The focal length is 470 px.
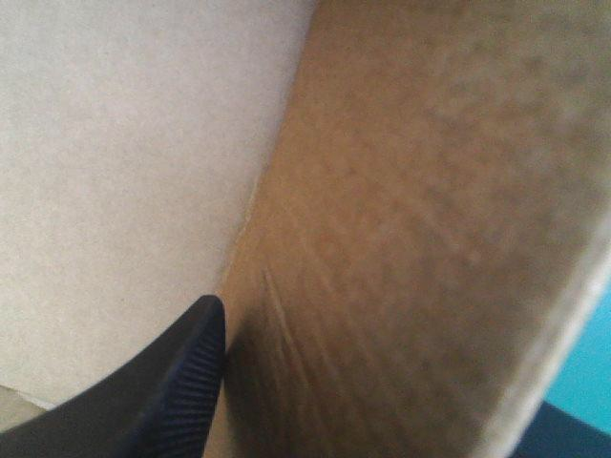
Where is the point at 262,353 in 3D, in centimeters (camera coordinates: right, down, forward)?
(-1.0, 3.4, 10.8)

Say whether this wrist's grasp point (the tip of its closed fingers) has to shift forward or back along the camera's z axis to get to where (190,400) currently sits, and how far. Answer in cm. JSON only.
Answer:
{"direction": "back", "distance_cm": 3.0}

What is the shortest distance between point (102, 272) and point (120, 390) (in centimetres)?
9.4

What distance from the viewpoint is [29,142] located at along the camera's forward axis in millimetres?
150

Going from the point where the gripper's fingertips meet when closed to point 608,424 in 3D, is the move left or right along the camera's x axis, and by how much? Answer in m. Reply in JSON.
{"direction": "right", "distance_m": 0.104}

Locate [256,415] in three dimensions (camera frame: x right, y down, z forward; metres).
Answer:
(-0.010, 0.045, 0.103)

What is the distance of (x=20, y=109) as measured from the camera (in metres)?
0.147

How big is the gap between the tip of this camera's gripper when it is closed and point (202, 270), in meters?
0.052

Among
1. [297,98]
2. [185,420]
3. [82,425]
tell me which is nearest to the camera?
[82,425]

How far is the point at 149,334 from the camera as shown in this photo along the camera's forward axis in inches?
6.61

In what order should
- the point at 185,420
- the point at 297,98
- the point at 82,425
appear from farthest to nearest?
the point at 297,98 > the point at 185,420 > the point at 82,425

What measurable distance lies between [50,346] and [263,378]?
10.8 cm

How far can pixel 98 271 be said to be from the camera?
0.162m

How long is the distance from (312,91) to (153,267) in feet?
0.270

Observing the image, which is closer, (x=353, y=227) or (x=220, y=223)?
(x=353, y=227)

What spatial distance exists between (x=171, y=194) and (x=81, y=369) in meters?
0.078

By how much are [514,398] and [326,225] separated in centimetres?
4.9

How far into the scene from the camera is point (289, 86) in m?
0.139

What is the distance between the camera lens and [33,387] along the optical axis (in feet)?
0.584

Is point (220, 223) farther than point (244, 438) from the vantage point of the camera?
Yes

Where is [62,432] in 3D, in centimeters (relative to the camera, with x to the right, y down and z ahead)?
(-3.2, 3.0, 6.3)

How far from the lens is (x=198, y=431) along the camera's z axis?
0.098 m

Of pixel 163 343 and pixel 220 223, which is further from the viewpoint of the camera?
pixel 220 223

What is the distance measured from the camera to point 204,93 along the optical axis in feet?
0.463

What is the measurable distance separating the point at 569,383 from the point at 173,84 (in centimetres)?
16.2

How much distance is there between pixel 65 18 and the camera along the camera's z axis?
0.450 feet

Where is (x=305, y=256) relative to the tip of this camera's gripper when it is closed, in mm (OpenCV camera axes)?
(-1, -22, -21)
